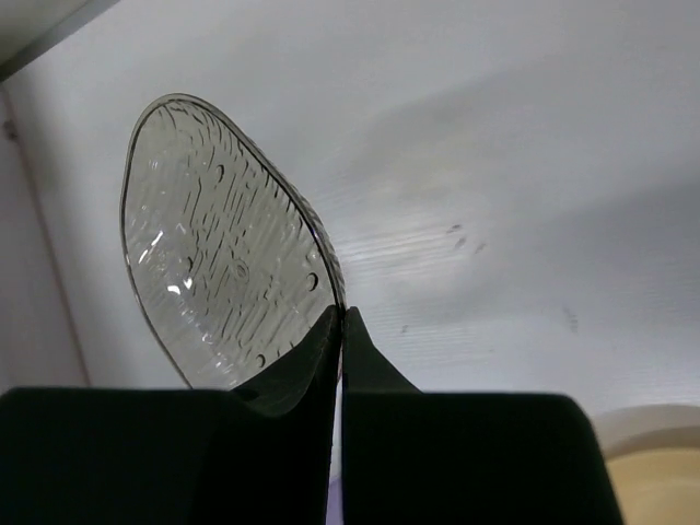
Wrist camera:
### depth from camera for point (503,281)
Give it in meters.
roughly 0.30 meters

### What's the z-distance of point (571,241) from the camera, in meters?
roughly 0.28 meters

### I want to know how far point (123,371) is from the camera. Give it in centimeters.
roughly 48 centimeters

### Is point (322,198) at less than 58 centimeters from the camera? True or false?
true

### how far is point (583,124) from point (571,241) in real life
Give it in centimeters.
roughly 7 centimeters

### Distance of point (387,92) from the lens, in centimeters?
roughly 31 centimeters

